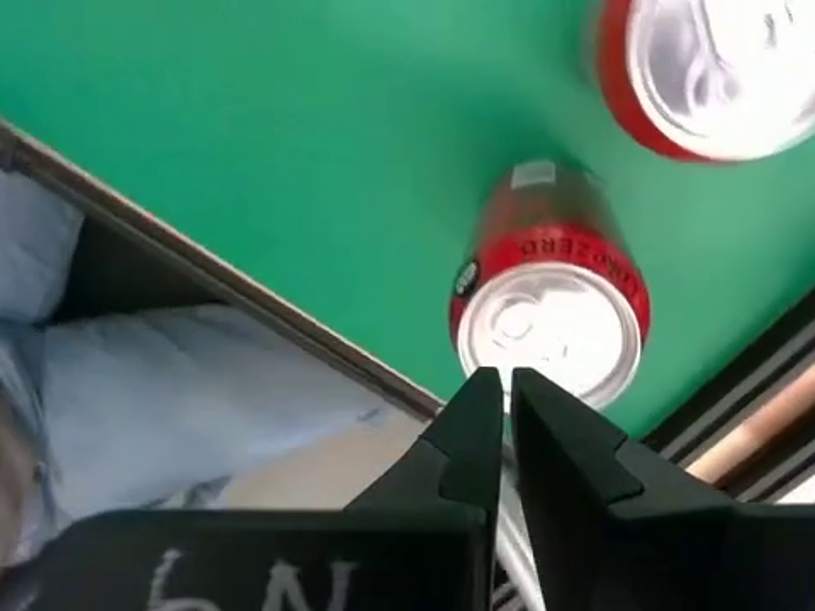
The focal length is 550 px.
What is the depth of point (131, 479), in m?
0.559
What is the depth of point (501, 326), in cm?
16.8
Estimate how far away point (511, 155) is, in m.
0.263
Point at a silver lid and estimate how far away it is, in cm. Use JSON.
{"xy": [746, 67], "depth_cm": 12.7}
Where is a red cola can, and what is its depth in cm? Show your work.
Position in the image: (550, 302)
Opposite edges: (467, 260), (647, 301)
Apparent span = √((647 - 467)² + (301 - 260)²) = 185 px
Physical span ≈ 5.7 cm
Depth = focal length × physical span / apparent span = 550 × 5.7 / 185 = 16.9 cm
